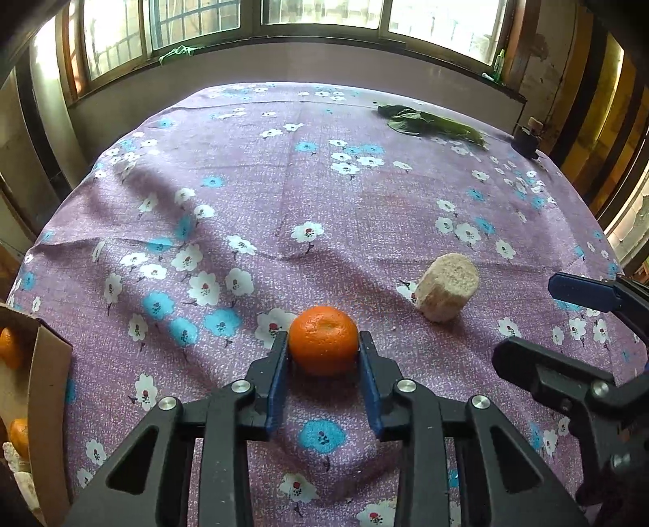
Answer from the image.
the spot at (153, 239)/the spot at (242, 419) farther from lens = The spot at (153, 239).
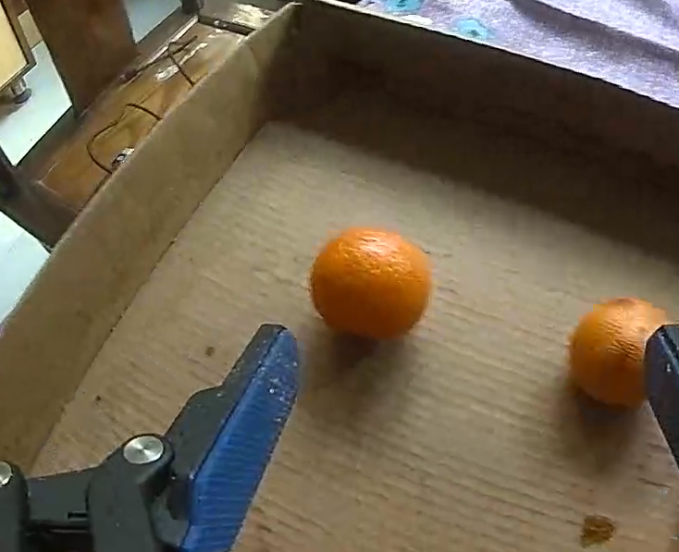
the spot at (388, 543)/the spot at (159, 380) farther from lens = The spot at (159, 380).
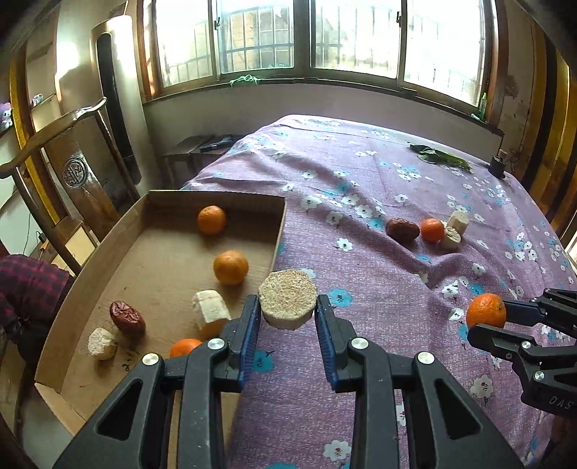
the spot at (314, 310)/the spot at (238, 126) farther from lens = The spot at (238, 126).
